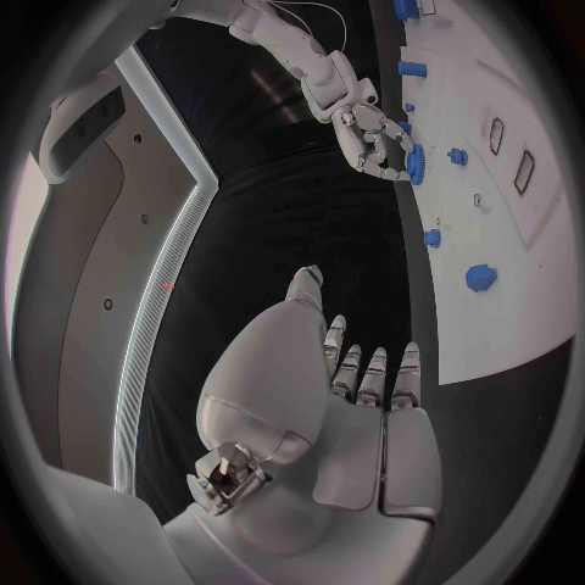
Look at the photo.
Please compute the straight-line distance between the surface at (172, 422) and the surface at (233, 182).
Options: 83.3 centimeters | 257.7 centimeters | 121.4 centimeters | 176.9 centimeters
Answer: 176.9 centimeters
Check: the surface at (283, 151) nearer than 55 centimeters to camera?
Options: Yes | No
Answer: No
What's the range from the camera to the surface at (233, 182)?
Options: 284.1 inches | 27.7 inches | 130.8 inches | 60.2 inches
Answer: 60.2 inches
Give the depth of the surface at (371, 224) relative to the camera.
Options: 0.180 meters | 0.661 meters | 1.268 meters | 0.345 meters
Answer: 0.661 meters
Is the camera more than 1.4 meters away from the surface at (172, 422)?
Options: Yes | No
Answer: No
